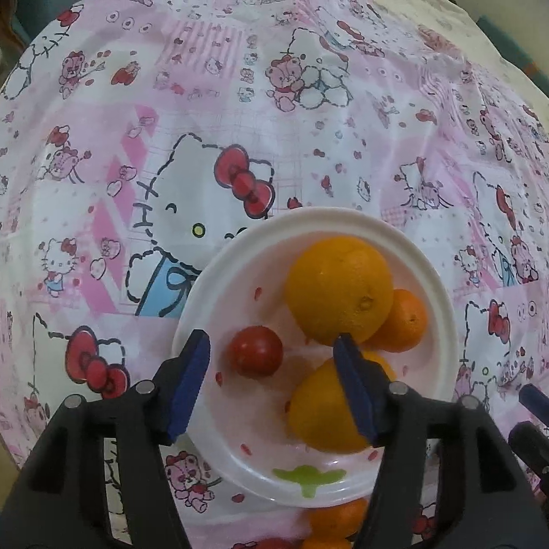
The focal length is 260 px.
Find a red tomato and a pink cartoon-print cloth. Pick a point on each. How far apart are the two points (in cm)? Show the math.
Red tomato: at (256, 349), depth: about 13.3 cm
Pink cartoon-print cloth: at (148, 130), depth: about 16.6 cm
Difference across the image: about 17.5 cm
Depth difference = 16.6 - 13.3 = 3.3 cm
Total distance = sqrt(difference across the image^2 + depth difference^2) = sqrt(17.5^2 + 3.3^2) = 17.8 cm
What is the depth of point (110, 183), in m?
0.147
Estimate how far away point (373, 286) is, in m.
0.125
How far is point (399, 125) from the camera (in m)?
0.224
